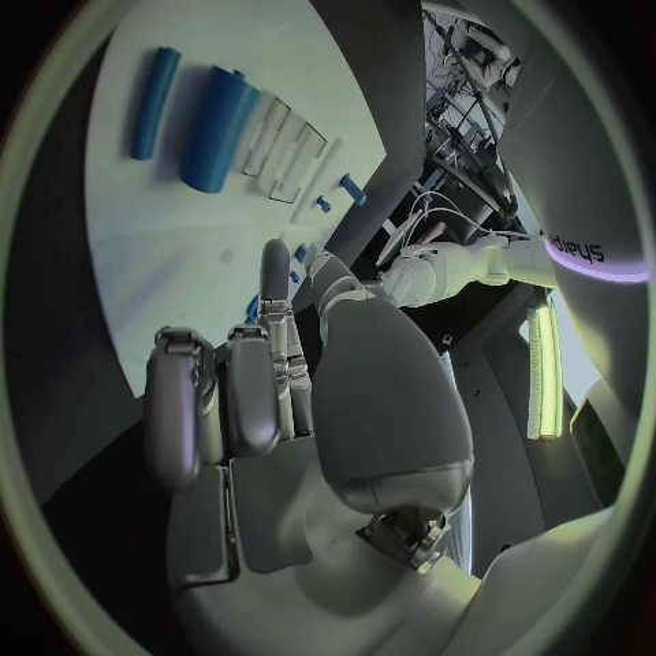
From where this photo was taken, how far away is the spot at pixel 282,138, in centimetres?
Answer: About 11.7 cm from the camera.
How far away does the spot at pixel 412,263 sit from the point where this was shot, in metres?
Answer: About 0.330 m from the camera.
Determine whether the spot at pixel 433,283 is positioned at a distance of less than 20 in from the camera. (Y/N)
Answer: Y
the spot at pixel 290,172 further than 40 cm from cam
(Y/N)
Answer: N
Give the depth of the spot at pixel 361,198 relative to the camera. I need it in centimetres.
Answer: About 23.1 cm.
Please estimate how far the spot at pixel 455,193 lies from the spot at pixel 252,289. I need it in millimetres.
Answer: Roughly 1646 mm.
